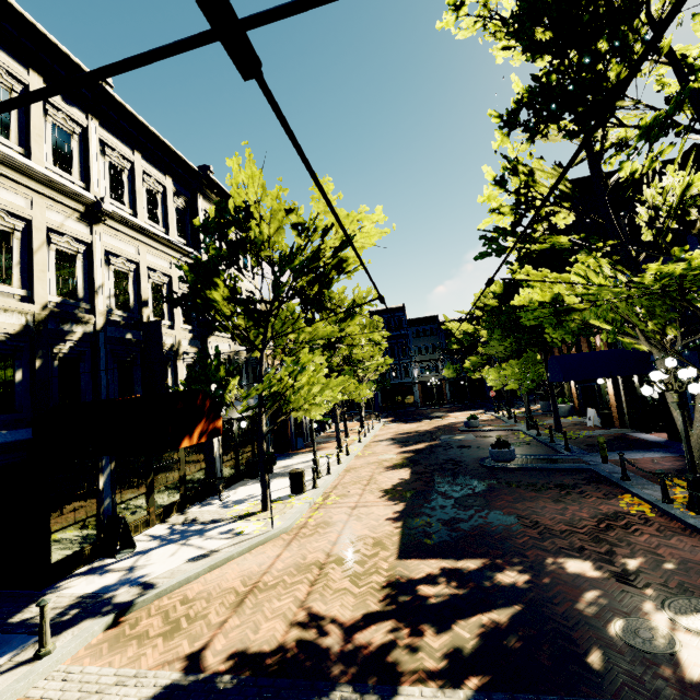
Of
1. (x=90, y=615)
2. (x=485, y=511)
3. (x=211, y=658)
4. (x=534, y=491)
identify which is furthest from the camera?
(x=534, y=491)

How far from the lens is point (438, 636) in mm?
5508

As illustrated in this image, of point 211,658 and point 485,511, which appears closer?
point 211,658

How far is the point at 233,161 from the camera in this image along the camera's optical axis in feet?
37.0

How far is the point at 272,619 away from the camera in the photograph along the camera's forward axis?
636 cm

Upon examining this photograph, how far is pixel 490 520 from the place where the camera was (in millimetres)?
9539

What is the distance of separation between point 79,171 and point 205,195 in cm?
618

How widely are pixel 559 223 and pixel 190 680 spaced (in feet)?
51.7

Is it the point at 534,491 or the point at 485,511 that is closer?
the point at 485,511

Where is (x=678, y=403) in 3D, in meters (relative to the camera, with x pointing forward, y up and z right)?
(8.49, -1.29, 7.97)

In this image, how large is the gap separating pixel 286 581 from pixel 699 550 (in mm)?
8485

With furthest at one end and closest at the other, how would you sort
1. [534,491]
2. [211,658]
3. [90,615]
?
[534,491], [90,615], [211,658]

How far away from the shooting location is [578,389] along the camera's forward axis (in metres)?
23.6

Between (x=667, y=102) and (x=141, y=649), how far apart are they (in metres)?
18.0

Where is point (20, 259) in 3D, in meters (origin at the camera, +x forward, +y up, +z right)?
(8.71, 2.25, -8.21)

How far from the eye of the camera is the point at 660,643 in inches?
192

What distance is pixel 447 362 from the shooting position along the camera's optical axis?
4478 centimetres

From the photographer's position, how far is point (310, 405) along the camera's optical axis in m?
12.3

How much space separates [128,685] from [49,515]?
520 centimetres

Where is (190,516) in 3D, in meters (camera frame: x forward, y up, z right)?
(12.14, -5.79, -5.52)

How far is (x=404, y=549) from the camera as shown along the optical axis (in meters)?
8.41

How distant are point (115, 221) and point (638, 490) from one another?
59.0ft

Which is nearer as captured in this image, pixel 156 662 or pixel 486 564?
pixel 156 662
